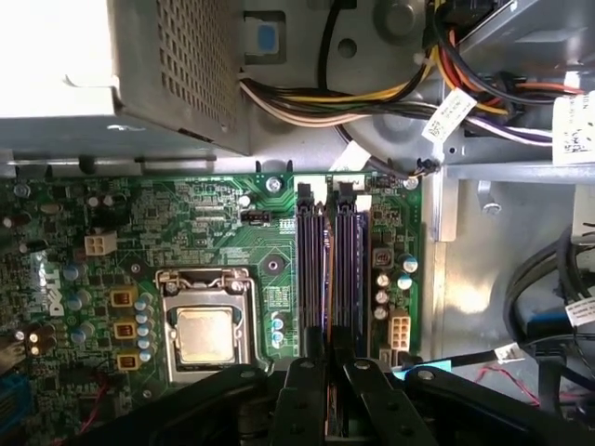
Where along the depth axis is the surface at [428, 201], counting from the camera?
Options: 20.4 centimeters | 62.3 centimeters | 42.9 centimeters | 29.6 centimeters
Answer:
20.4 centimeters
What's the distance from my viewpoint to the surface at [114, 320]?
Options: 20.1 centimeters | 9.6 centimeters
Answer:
20.1 centimeters
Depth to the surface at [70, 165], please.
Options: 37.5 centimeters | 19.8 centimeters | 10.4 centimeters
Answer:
19.8 centimeters
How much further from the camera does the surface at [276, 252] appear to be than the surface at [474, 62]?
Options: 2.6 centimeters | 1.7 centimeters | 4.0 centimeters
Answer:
4.0 centimeters
